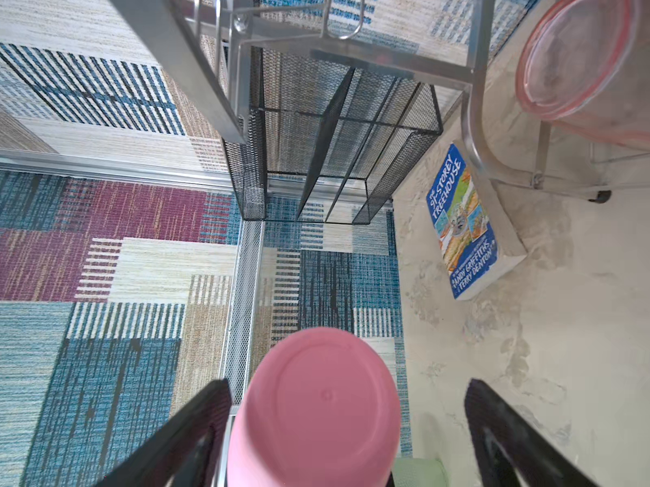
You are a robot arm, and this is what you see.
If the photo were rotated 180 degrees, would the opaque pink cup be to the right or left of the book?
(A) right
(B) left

A

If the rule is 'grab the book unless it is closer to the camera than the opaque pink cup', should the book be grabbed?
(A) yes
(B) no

A

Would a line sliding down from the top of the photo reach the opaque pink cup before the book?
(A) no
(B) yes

A

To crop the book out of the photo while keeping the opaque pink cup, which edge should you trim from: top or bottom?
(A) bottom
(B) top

B

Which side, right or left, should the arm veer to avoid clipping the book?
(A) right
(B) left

B

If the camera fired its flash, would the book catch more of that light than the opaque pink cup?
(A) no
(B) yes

A

